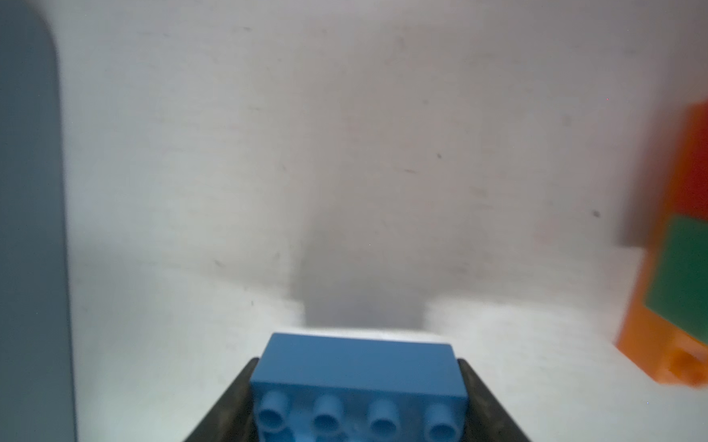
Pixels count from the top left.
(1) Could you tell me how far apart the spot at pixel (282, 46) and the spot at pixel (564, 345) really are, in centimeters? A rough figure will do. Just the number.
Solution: 16
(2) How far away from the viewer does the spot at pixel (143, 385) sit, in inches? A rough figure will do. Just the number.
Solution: 5
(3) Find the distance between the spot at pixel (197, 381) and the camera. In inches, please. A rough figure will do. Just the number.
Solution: 5
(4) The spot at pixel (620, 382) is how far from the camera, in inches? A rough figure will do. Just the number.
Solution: 5
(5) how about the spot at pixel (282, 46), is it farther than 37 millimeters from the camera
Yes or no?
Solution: yes
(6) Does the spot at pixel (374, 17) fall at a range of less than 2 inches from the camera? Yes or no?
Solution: no
